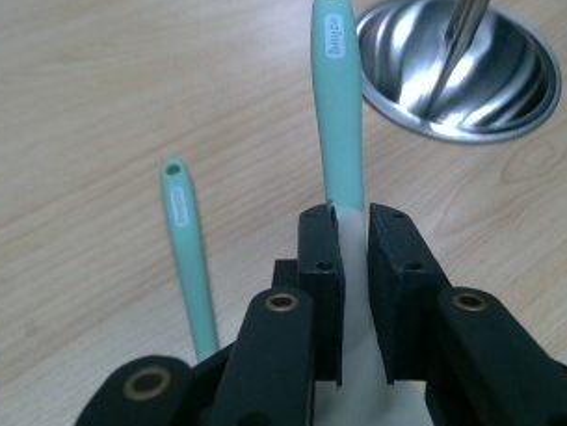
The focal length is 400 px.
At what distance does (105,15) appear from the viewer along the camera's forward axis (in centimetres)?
29.0

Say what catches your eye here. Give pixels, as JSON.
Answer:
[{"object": "teal utensil", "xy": [339, 105]}]

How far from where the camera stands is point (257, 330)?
6.1 cm

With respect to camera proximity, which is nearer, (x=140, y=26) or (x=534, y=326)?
(x=534, y=326)

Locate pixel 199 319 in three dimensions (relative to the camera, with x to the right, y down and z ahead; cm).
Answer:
(-3.7, 4.7, 18.1)

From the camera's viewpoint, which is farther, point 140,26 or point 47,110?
point 140,26

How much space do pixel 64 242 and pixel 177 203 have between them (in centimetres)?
5.9

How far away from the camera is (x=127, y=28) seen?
0.283m

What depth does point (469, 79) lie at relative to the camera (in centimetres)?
24.7

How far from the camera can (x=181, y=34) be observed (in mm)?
280

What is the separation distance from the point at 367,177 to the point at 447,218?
4.8cm

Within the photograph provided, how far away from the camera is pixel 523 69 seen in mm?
255

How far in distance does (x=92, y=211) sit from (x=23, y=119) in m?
0.082

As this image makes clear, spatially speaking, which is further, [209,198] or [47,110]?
[47,110]

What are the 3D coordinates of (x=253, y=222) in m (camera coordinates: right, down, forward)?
(-0.015, 0.005, 0.209)

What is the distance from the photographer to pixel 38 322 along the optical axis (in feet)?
0.612

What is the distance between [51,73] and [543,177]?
30.6cm

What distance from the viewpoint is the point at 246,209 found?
213 millimetres
